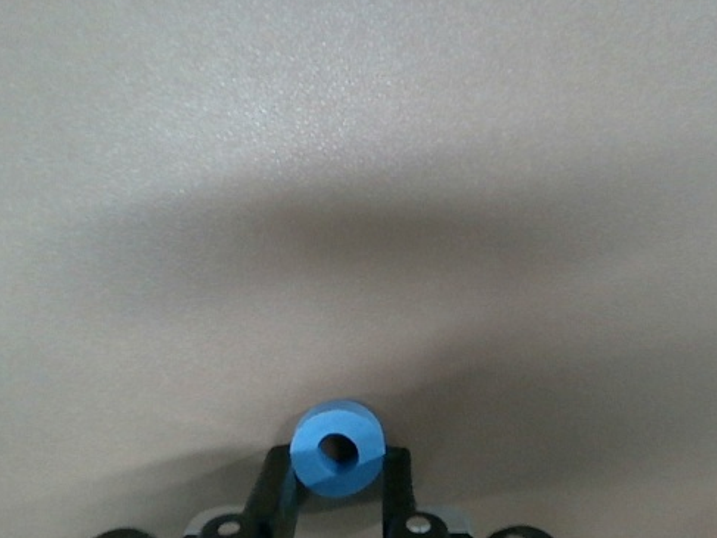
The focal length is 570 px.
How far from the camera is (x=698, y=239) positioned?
0.494ft

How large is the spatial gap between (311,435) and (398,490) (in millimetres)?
26

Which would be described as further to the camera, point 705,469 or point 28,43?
point 705,469

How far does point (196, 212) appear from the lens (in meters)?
0.148

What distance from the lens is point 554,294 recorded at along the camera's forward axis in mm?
152

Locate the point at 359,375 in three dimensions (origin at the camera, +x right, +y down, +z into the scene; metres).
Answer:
(0.001, 0.029, 0.155)

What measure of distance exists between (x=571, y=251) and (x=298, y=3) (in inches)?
3.73

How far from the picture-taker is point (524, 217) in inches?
5.87

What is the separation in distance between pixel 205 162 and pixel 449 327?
0.253ft

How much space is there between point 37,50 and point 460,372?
0.135 metres

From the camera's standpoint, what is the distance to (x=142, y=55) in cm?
14.2

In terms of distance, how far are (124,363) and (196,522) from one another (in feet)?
0.149

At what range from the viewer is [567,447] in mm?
159

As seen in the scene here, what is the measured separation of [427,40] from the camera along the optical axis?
0.142 metres

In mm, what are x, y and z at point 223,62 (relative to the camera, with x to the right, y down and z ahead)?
(-34, -51, 142)

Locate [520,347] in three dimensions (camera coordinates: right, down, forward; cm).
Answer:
(4.4, 2.1, 15.5)

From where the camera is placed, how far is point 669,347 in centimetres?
15.5

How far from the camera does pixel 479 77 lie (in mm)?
143

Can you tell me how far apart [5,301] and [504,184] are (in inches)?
5.28
